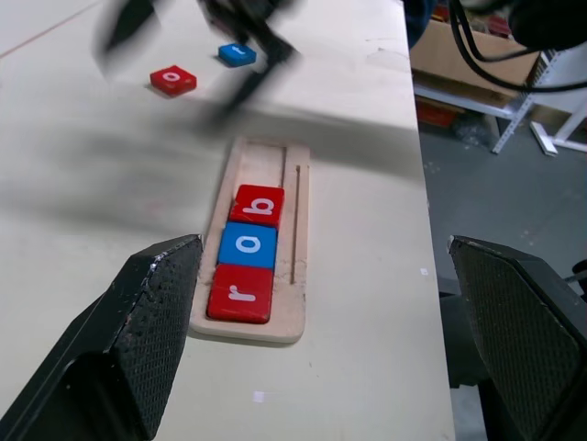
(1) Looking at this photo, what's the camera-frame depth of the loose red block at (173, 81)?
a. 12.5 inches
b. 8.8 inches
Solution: a. 12.5 inches
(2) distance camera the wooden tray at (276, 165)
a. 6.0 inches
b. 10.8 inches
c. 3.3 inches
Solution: b. 10.8 inches
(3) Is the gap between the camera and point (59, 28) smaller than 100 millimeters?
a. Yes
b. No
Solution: b. No
